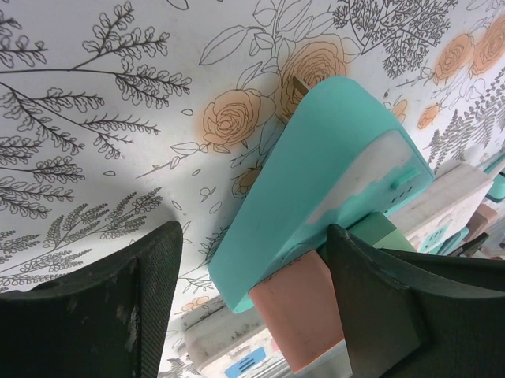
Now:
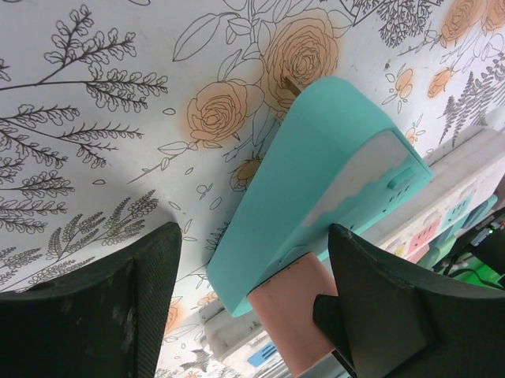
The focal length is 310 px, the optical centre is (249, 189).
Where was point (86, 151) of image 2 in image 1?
[103, 141]
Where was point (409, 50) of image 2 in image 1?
[406, 82]
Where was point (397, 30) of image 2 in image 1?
[398, 63]
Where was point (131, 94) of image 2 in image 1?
[155, 91]
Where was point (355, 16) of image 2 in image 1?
[364, 45]
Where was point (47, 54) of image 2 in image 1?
[85, 43]
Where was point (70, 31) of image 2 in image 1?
[111, 23]
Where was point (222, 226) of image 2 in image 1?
[217, 231]
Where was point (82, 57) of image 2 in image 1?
[117, 50]
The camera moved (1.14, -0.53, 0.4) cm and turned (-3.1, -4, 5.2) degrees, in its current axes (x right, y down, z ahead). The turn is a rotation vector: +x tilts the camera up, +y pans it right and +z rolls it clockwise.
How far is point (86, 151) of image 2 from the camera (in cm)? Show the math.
Match in image 1: (103, 141)
Lens distortion: small
With the camera's turn undone = (103, 141) rotated by (3.1, 4, -5.2) degrees = (123, 138)
Parallax in x = 123 − 86 = 37 px
Pixels from centre = 123 − 249 = -126 px
Depth = (focal length × move right − pixels from centre × move ahead) ÷ parallax = (310 × 1.14 − (-126) × 0.4) ÷ 37 = (353.4 − (-50.4)) ÷ 37 = 403.8 ÷ 37 = 10.9 cm
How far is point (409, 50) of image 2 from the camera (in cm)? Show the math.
Match in image 1: (406, 82)
Lens distortion: small
With the camera's turn undone = (406, 82) rotated by (3.1, 4, -5.2) degrees = (426, 42)
Parallax in x = 426 − 409 = 17 px
Pixels from centre = 426 − 249 = 177 px
Depth = (focal length × move right − pixels from centre × move ahead) ÷ parallax = (310 × 1.14 − 177 × 0.4) ÷ 17 = (353.4 − 70.8) ÷ 17 = 282.6 ÷ 17 = 16.6 cm
